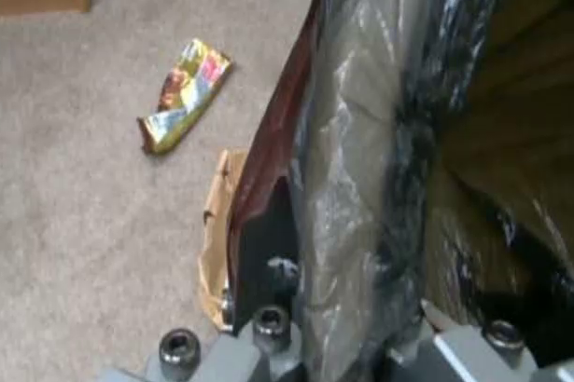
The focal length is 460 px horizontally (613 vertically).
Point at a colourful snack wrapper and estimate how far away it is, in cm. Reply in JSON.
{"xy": [192, 83], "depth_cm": 69.5}
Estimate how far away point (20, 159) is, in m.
0.65
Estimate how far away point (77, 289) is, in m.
0.53
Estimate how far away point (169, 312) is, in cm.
50.5
